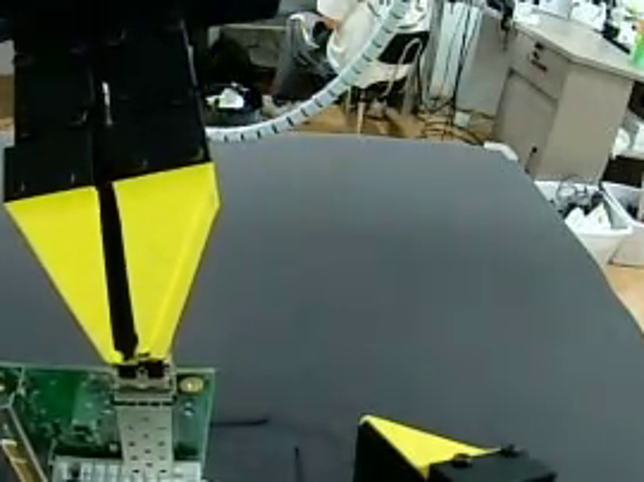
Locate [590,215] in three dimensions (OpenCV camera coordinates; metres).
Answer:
(1.074, -0.092, 1.772)

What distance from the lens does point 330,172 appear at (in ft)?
1.71

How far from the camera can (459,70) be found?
2.26 m

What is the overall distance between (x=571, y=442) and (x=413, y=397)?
0.415 ft

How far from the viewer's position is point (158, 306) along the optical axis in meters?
0.10

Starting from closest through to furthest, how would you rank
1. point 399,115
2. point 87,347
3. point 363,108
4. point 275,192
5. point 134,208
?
1. point 134,208
2. point 87,347
3. point 275,192
4. point 363,108
5. point 399,115

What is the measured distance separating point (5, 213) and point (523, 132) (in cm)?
193.6

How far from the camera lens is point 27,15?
0.357 ft

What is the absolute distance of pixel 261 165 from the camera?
0.51 metres

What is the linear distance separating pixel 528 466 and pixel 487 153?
0.59m

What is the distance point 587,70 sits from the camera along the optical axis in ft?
5.32

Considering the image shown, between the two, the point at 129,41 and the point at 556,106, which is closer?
the point at 129,41

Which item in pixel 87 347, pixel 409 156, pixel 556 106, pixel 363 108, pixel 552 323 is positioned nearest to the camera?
pixel 87 347

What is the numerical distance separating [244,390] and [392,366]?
4.03 inches

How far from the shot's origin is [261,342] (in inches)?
12.96

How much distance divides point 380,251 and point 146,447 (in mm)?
317

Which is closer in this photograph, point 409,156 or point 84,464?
point 84,464

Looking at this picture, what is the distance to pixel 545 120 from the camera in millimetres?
1781

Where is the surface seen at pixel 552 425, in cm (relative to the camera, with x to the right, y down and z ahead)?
(17.1, 12.4, 31.3)

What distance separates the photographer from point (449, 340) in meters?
0.36

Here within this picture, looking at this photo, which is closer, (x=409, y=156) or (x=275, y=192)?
(x=275, y=192)

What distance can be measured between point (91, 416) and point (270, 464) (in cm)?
15.7

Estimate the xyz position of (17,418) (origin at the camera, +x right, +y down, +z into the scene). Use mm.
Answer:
(-85, 53, 119)
